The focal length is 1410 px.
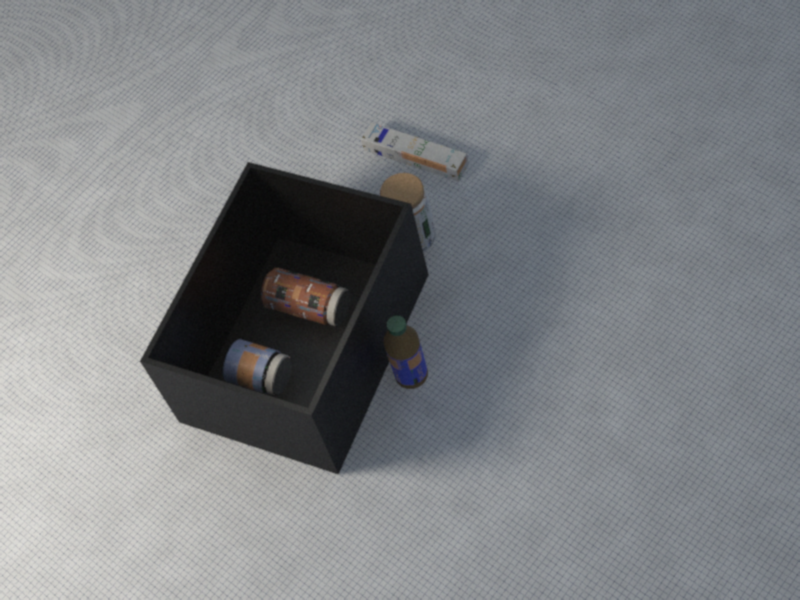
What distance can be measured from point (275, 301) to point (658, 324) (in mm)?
649

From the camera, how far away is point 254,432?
2.273 metres

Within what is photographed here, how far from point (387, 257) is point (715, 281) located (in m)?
0.568

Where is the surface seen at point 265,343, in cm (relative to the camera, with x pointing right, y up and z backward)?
(-23.3, -7.5, -243.5)

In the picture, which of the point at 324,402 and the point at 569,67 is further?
the point at 569,67

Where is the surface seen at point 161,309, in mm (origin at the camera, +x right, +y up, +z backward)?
(-425, -17, -2507)

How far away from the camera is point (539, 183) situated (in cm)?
252.5

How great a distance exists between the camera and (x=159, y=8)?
9.477 ft

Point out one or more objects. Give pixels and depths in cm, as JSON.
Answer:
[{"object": "box", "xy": [415, 151], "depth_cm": 255.9}, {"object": "bottle", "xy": [405, 354], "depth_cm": 224.9}]

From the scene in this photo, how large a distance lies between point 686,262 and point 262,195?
28.96 inches

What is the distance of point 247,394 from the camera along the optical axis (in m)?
2.138

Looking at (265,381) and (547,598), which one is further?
(265,381)

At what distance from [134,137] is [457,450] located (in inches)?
36.82

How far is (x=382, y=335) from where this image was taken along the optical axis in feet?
7.588

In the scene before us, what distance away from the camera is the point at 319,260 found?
8.225 ft

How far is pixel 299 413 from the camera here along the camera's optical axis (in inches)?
83.31

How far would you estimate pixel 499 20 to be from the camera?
2736 mm

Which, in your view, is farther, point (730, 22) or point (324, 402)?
point (730, 22)
